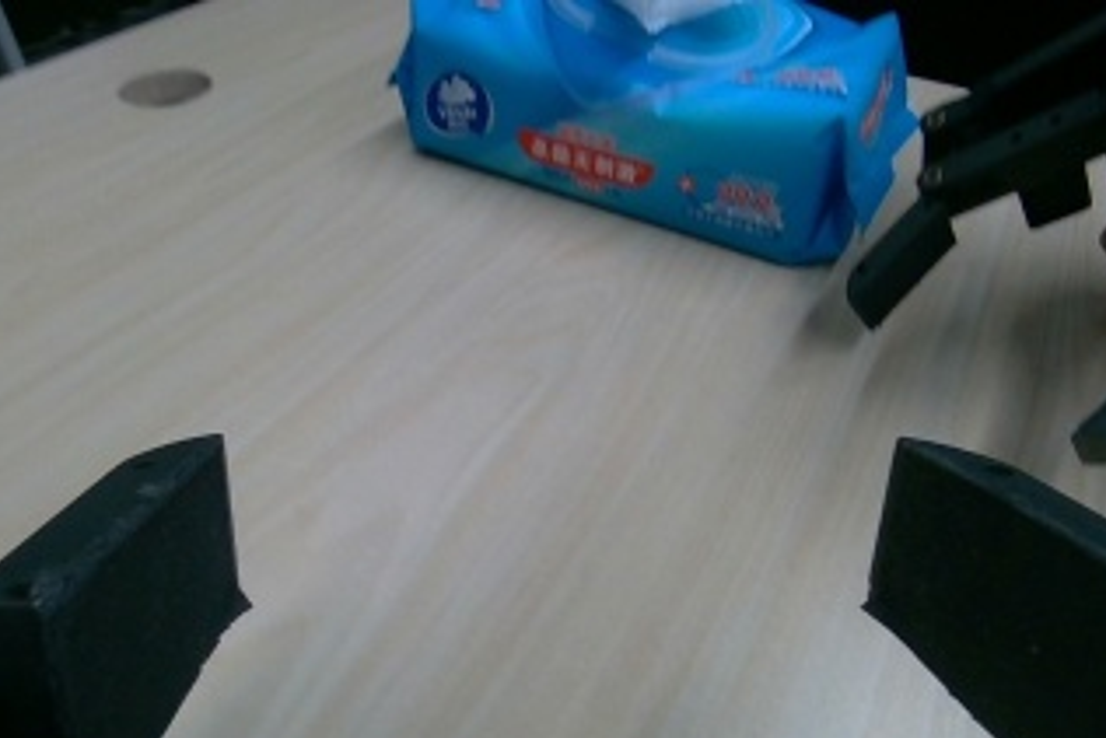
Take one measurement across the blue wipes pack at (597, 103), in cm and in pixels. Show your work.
Physical size ≈ 21.9 cm
Opposite edges: (393, 73), (899, 148)
Size in the image = √((899 - 393)² + (148 - 73)²) = 512 px
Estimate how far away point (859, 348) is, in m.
0.272
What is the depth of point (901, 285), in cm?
24.0
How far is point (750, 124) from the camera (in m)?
0.275
